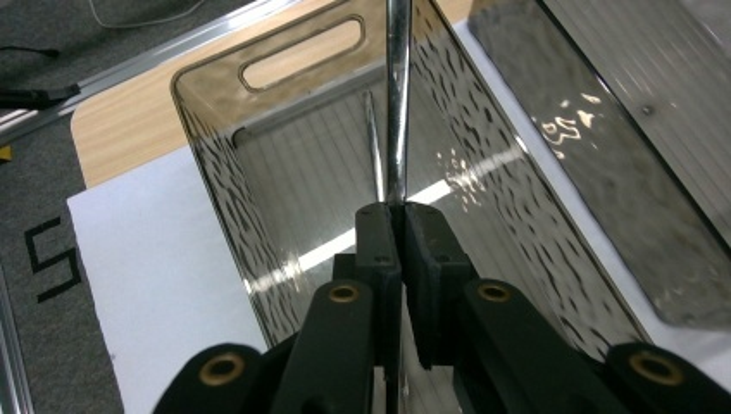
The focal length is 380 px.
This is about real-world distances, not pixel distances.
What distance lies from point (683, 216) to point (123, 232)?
1.119ft

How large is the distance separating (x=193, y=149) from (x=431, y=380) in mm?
193

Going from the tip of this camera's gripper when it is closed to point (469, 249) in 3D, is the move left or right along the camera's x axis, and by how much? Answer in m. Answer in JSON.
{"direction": "right", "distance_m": 0.059}

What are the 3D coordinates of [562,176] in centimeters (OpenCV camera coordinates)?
(13.6, -2.1, 25.6)

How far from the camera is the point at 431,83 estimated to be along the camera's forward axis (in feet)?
0.864

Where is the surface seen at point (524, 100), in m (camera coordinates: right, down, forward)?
(0.112, -0.075, 0.261)

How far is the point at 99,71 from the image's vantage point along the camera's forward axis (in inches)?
44.77

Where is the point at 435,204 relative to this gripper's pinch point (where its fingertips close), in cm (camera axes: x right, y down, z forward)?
(3.8, -1.0, 14.2)

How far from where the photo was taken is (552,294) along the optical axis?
0.742 ft

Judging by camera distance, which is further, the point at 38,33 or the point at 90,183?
the point at 38,33

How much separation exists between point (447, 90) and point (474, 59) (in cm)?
6.4

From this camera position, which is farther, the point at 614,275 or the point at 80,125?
the point at 80,125

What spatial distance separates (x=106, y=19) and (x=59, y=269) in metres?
0.787

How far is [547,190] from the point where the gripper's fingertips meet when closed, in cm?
10.4

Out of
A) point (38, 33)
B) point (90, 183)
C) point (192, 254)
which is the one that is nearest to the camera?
point (192, 254)

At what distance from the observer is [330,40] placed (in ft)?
0.812

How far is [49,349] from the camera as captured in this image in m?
0.950

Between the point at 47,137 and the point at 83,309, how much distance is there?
541mm

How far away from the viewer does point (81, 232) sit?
10.67 inches

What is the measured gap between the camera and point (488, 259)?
24.5cm

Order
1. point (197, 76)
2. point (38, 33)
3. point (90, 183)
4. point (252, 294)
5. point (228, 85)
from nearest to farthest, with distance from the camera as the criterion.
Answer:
1. point (252, 294)
2. point (197, 76)
3. point (228, 85)
4. point (90, 183)
5. point (38, 33)

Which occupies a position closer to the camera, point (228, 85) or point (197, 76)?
point (197, 76)

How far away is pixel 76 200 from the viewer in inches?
10.94

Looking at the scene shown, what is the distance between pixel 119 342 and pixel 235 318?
0.081 metres

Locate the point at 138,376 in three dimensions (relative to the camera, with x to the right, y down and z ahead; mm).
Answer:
(-148, 111, 242)

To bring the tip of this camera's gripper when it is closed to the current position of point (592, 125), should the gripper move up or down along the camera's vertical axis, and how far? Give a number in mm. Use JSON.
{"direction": "up", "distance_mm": 54}

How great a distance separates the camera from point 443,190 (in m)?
0.257
